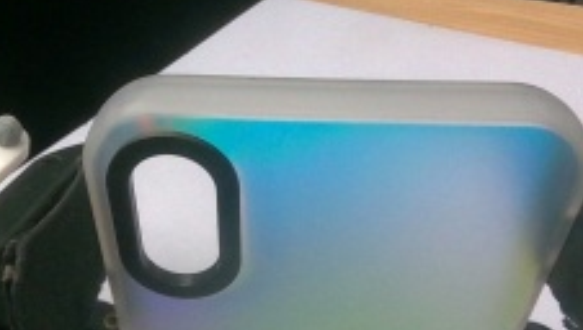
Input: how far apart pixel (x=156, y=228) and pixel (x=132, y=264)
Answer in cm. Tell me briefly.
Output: Pixel (x=132, y=264) lies at a distance from pixel (x=156, y=228) of about 30 centimeters.
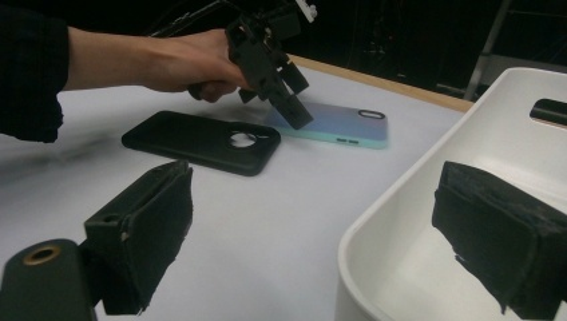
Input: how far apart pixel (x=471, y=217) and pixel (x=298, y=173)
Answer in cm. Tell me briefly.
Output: Pixel (x=298, y=173) lies at a distance from pixel (x=471, y=217) of about 21 centimeters.
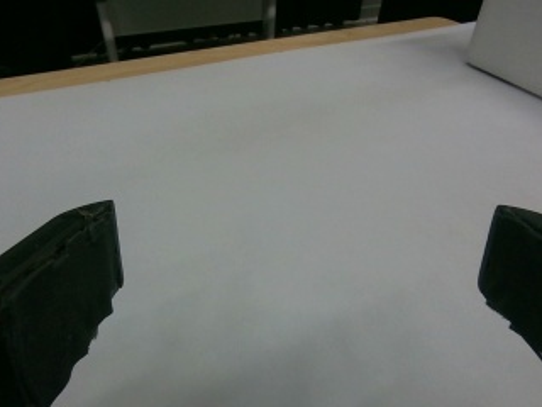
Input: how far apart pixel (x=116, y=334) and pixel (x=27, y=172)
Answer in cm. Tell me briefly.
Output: Pixel (x=27, y=172) lies at a distance from pixel (x=116, y=334) of about 15 centimeters.
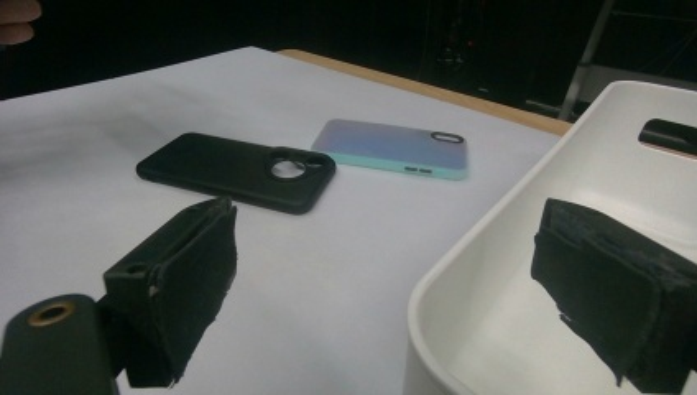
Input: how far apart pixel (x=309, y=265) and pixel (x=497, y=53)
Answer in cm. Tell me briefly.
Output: Pixel (x=497, y=53) lies at a distance from pixel (x=309, y=265) of about 193 centimeters.
